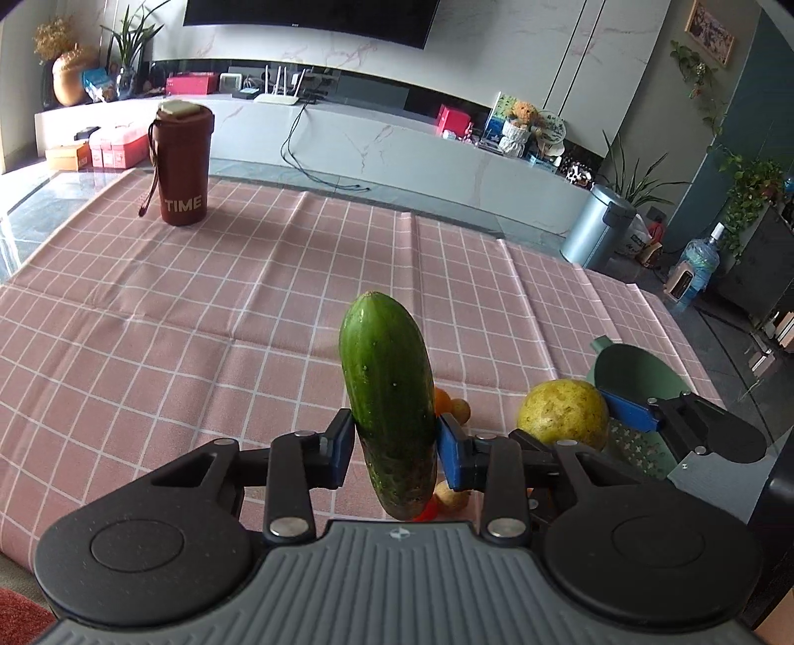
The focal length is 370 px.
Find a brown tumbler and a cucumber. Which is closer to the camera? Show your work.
Brown tumbler: pixel (182, 164), depth ≈ 36.7 cm
Cucumber: pixel (390, 397), depth ≈ 11.8 cm
Depths: 11.8 < 36.7
Closer: cucumber
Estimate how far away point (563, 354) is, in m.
0.441
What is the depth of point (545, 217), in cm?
176.8
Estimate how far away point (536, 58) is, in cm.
137.7
